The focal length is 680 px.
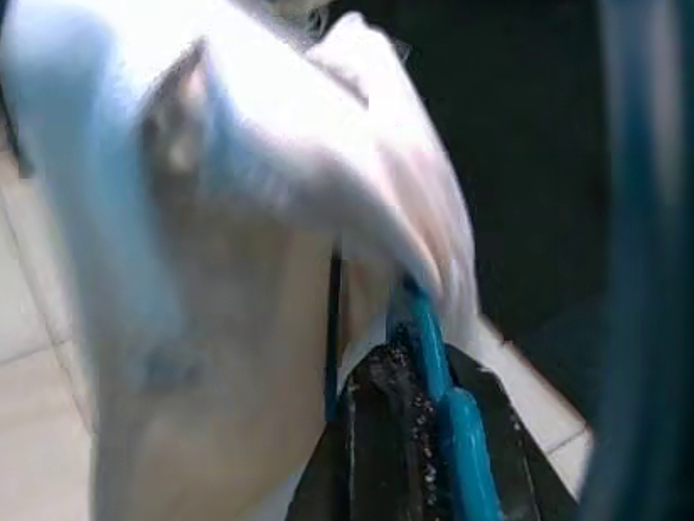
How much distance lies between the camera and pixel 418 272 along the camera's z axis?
0.10 m

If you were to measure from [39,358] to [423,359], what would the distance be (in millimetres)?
1017

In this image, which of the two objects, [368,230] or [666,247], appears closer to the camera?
[666,247]

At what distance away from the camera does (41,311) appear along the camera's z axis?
3.430ft

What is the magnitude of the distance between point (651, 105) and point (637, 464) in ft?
0.10

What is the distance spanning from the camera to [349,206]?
0.324 ft

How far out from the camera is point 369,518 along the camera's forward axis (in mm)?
68

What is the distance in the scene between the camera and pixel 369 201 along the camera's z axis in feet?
0.33

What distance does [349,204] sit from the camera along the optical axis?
9.9 cm

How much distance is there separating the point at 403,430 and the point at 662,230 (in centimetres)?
3.5

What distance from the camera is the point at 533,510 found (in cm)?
6.7

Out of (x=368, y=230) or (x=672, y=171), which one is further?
(x=368, y=230)

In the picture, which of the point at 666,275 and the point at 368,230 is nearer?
the point at 666,275

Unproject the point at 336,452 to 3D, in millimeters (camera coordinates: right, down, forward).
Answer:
(-1, 21, 75)

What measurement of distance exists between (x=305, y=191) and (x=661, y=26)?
0.168 ft

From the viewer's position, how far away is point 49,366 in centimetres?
97.6

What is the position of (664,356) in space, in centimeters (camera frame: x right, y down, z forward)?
(2.8, 0.8, 6.0)
